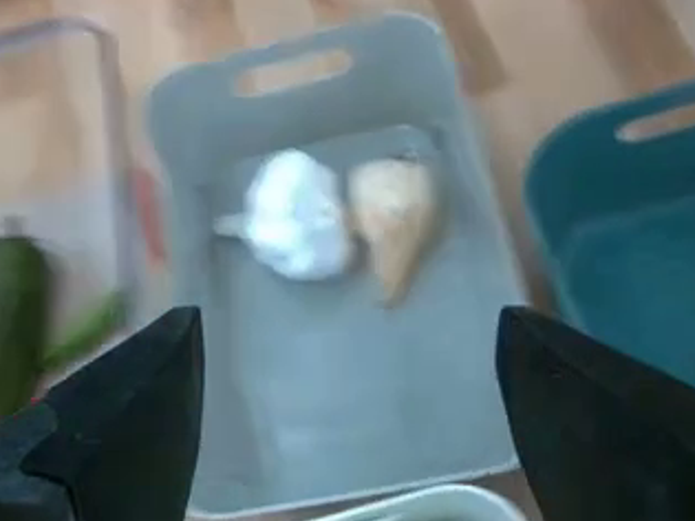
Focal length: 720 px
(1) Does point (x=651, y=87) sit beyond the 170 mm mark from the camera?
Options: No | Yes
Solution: Yes
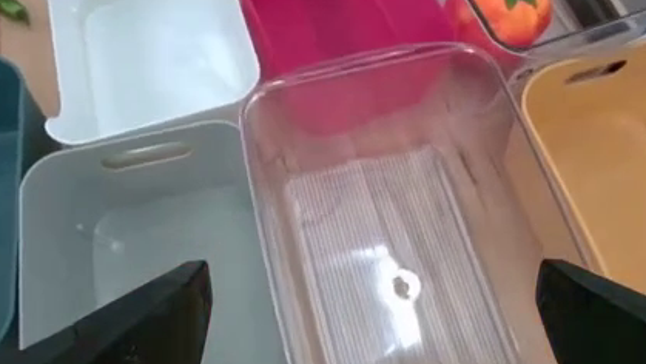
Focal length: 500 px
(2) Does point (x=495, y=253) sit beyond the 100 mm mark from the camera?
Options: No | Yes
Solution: Yes
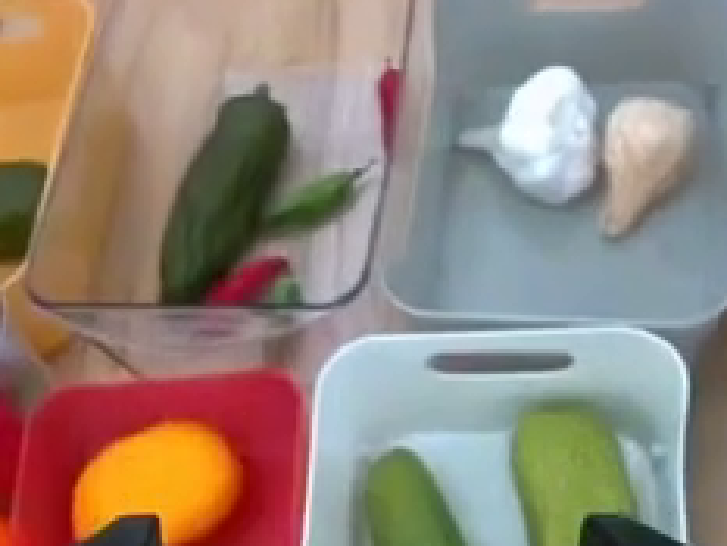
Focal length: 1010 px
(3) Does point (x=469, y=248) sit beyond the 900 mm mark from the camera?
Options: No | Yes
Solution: No
